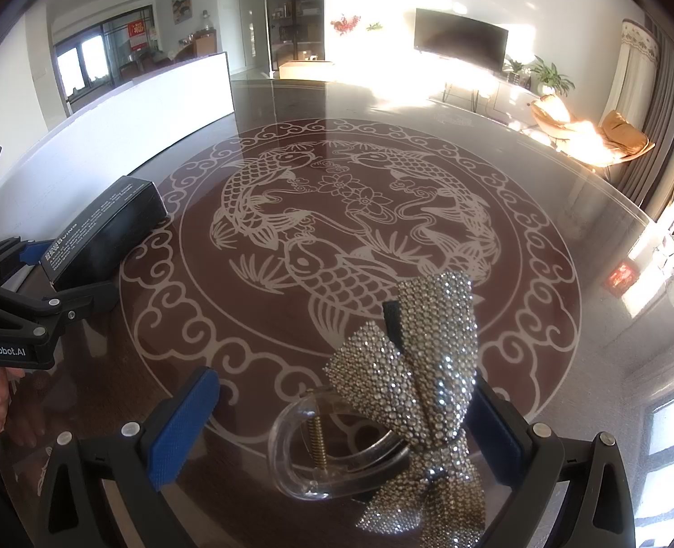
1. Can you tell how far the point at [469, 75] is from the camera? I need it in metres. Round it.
1.83 metres
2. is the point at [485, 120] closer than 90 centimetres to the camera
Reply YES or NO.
YES
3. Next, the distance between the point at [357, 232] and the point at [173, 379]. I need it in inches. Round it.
5 inches
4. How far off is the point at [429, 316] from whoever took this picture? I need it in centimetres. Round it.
8 centimetres
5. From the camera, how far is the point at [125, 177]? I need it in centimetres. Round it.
16 centimetres
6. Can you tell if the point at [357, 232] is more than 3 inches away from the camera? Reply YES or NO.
YES
